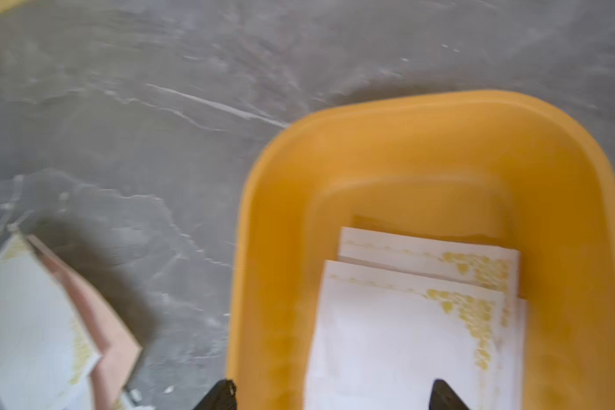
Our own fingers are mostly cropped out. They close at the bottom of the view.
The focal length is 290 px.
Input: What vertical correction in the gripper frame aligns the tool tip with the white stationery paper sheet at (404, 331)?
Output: It's 4.3 cm down.
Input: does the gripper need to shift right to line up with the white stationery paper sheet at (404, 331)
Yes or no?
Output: Yes.
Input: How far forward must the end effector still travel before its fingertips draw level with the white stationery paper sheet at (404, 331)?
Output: It's 7.1 cm.
